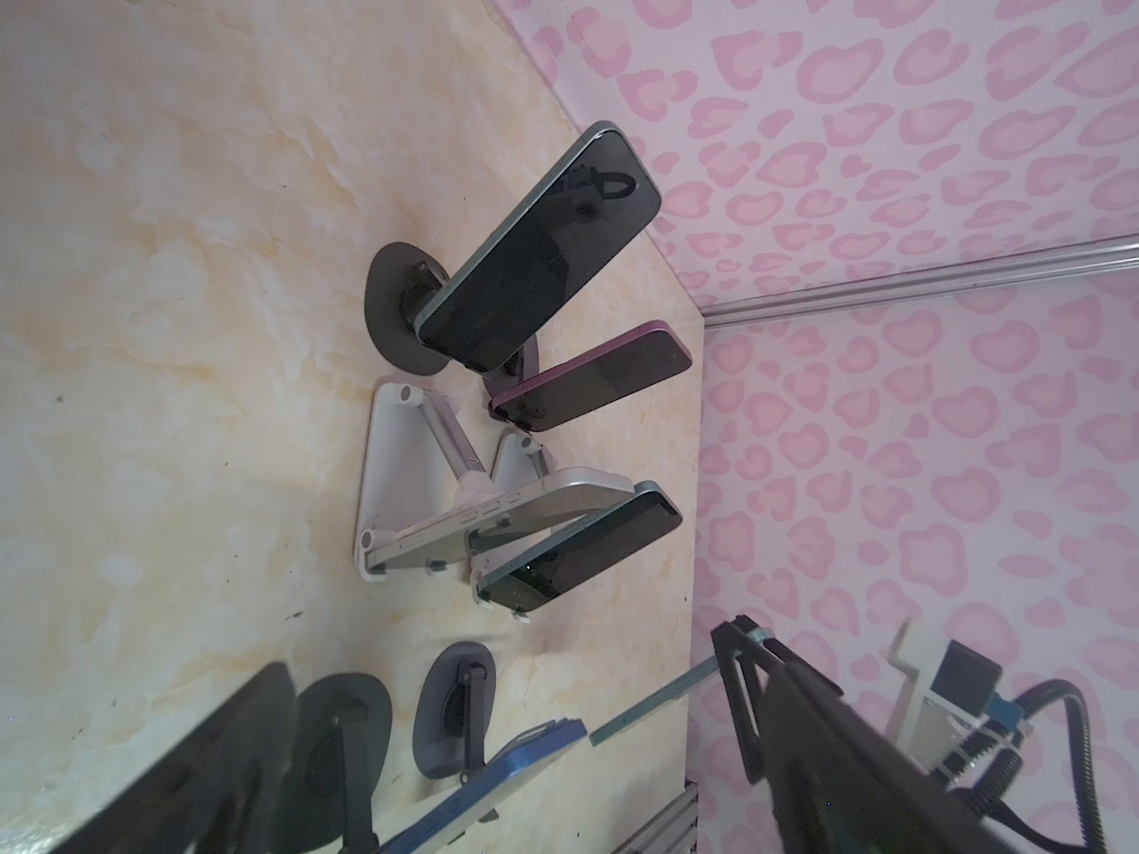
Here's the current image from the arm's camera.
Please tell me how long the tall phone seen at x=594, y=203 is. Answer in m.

0.146 meters.

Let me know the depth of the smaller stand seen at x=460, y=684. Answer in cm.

36.1 centimeters.

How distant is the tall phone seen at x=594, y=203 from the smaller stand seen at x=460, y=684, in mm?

315 millimeters.

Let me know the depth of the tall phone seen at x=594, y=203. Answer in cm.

26.3 centimeters.

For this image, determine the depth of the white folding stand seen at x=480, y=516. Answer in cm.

24.2 centimeters.

